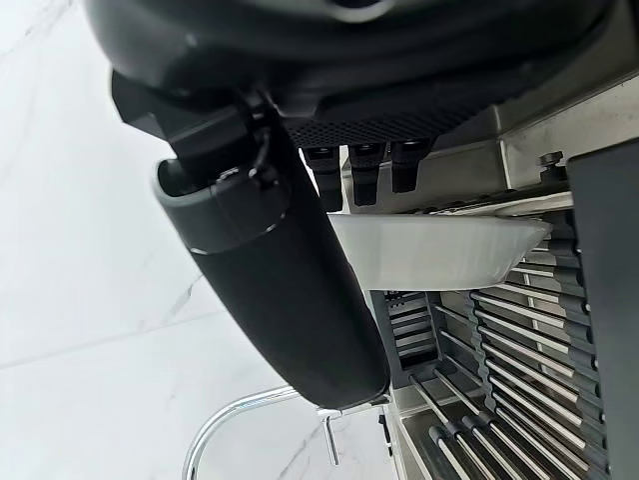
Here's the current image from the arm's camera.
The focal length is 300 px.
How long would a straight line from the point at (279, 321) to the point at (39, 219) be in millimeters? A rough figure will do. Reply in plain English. About 569 mm apart.
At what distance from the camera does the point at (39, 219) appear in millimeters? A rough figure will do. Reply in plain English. Looks like 454 mm.
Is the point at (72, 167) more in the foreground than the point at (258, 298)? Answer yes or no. no
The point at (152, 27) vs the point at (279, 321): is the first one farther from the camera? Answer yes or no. no
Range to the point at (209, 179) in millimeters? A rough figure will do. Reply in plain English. I'd say 56 mm.
